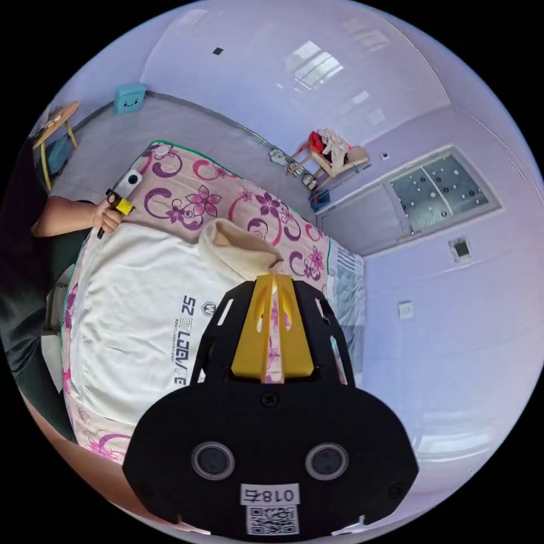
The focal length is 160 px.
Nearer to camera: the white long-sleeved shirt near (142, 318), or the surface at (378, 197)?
The white long-sleeved shirt near (142, 318)
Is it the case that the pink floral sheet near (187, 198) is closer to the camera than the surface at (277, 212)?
Yes
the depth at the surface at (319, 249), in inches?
About 33 inches
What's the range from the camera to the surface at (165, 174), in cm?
About 41 centimeters
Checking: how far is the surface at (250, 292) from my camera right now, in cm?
About 10 centimeters
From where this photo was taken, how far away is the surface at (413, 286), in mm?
About 962 millimeters
